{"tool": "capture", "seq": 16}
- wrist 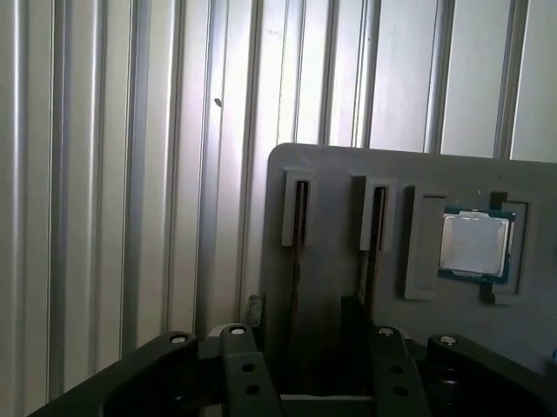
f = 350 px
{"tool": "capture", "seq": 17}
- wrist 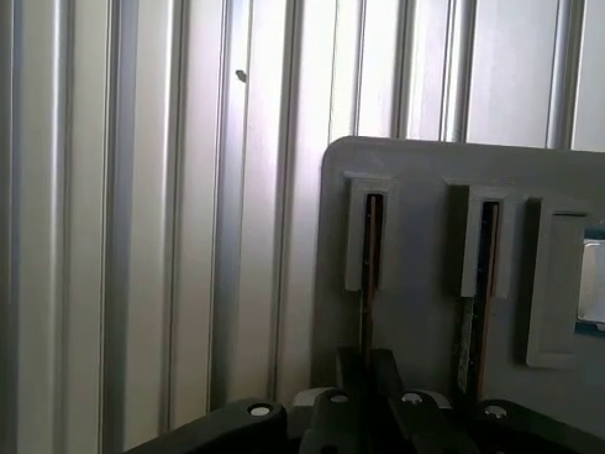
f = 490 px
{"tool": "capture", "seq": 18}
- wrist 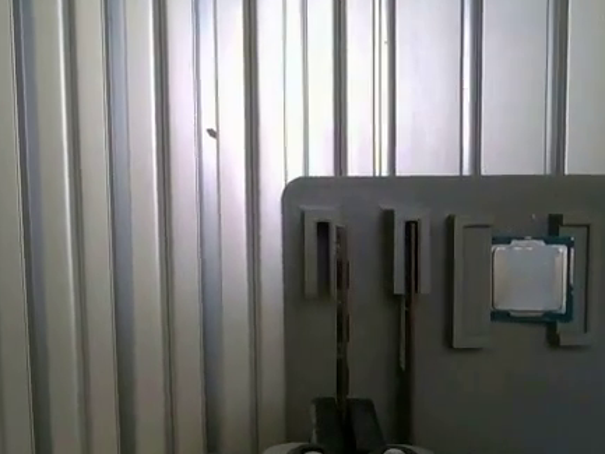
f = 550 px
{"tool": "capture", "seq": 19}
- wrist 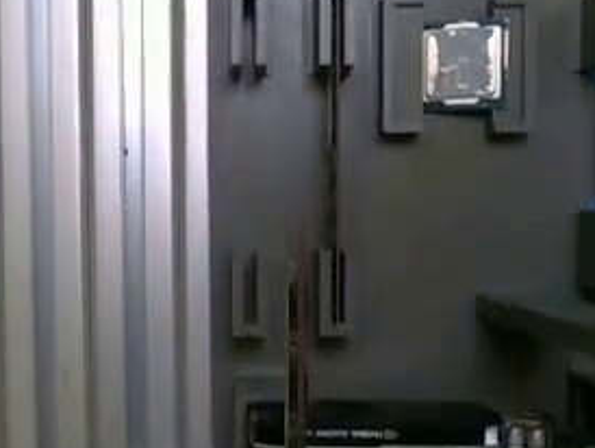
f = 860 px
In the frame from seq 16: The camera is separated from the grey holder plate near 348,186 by 17.6 cm.
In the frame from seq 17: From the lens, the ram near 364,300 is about 16.7 cm away.
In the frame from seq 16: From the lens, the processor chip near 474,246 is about 17.4 cm away.
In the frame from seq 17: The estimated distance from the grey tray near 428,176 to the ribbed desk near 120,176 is 10.8 cm.
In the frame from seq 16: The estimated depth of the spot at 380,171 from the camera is 17.6 cm.
